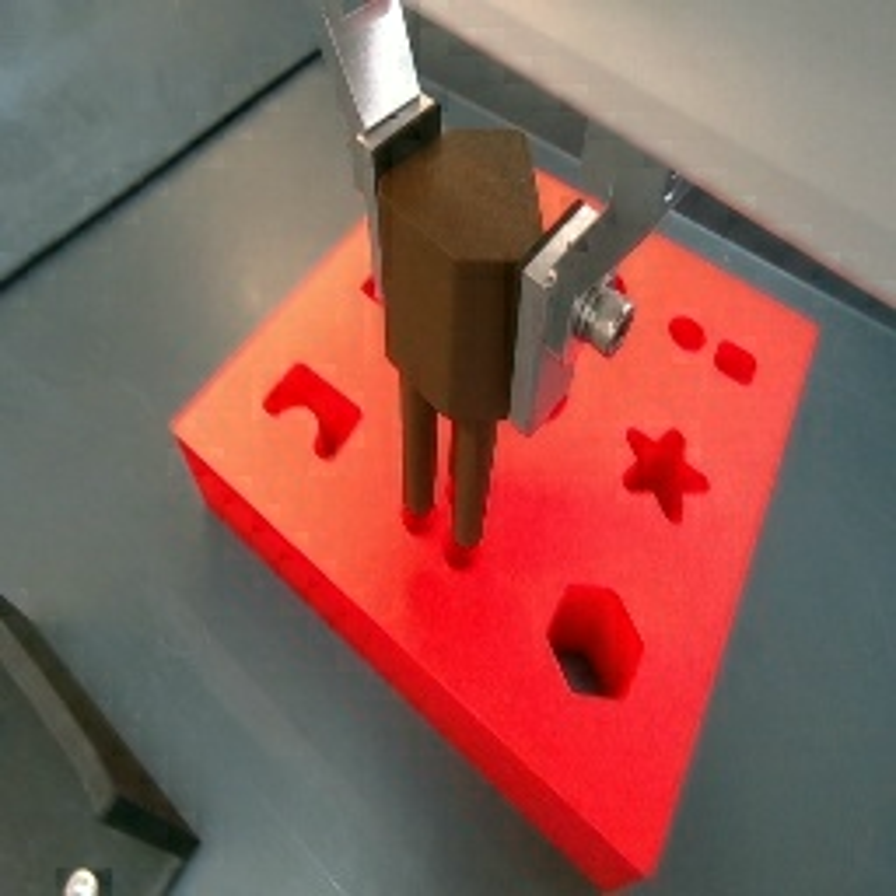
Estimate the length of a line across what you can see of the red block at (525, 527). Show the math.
Physical span ≈ 24.0 cm
Opposite edges: (382, 675), (755, 291)
Apparent span = √((755 - 382)² + (675 - 291)²) = 535 px
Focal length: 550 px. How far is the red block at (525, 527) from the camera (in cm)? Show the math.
Depth = focal length · physical span / apparent span = 550 · 24.0 / 535 = 24.7 cm
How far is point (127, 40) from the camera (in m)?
0.39
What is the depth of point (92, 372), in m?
0.31
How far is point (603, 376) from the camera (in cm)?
25.8
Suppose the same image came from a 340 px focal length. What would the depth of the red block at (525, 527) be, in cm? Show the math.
Depth = focal length · physical span / apparent span = 340 · 24.0 / 535 = 15.3 cm
